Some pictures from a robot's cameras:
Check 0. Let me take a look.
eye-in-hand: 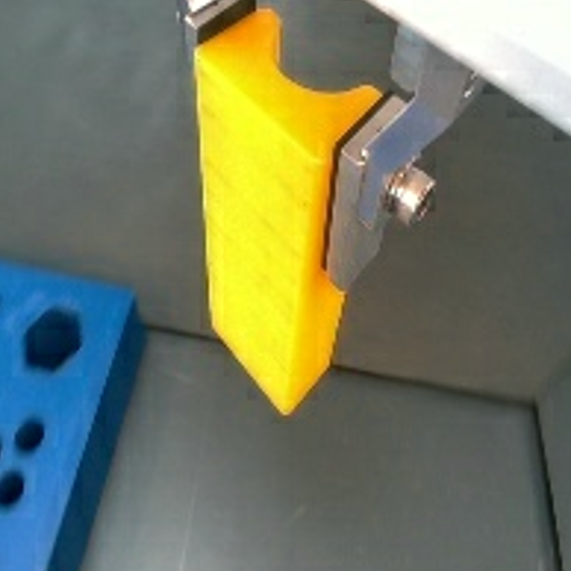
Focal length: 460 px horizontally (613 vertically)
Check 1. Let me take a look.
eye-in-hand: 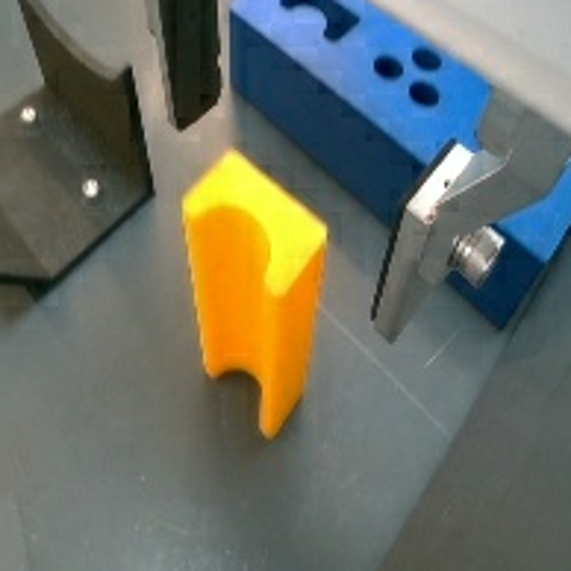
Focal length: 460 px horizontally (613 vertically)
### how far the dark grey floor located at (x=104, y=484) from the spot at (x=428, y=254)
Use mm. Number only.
180

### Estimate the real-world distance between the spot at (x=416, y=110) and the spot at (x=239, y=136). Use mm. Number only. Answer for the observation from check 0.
48

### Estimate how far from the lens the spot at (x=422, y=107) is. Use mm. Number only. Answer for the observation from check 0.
102

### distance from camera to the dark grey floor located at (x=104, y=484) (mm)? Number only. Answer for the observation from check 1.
218

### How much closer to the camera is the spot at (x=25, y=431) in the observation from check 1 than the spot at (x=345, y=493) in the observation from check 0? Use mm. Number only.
106

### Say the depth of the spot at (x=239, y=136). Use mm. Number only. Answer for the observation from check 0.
127

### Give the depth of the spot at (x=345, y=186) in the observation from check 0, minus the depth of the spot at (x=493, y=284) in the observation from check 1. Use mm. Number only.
-146

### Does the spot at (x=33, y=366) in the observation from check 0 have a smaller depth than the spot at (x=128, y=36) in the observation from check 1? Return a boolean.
true

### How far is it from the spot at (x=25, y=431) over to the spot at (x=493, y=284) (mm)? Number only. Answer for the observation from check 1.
254

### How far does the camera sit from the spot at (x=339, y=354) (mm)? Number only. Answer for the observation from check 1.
256

